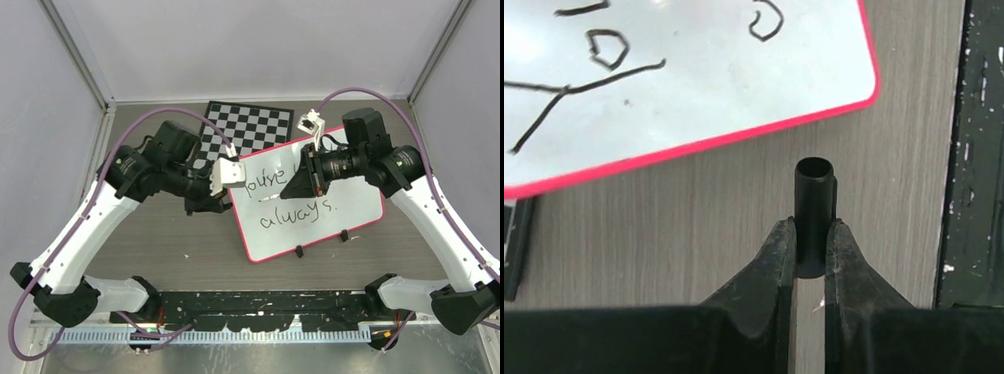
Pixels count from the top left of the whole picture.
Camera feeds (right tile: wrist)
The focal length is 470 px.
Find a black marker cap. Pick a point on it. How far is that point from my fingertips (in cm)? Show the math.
Where the fingertips would meet: at (808, 230), depth ≈ 14.9 cm
Black marker cap: at (814, 195), depth ≈ 12.9 cm
Forward = object depth − fingertip depth = 12.9 − 14.9 = -2.0 cm
Right of the fingertips ≈ 0.2 cm
Down from the fingertips ≈ -1.2 cm
Straight-line distance = √(forward² + right² + down²) = √((-2.0)² + 0.2² + (-1.2)²) = 2.3 cm
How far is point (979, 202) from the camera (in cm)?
42.4
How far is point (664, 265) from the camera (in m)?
0.435
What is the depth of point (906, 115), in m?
0.419
